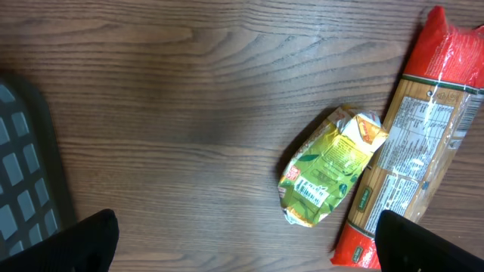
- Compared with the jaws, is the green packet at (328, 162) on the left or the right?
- right
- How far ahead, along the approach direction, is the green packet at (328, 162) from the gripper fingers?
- about 0.138 metres
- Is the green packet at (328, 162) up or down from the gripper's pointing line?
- down
